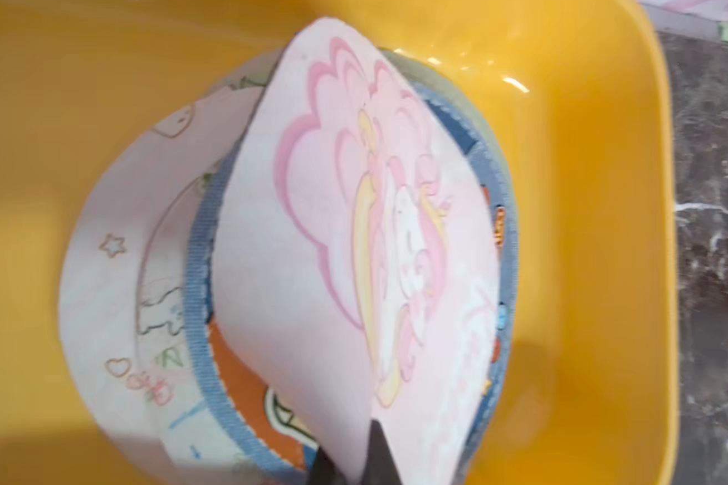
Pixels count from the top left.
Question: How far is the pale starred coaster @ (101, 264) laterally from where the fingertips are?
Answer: Something like 93 mm to the left.

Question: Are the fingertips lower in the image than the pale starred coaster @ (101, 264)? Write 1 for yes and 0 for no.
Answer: 1.

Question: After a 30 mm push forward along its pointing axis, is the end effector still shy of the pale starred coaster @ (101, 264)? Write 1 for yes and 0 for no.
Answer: 1

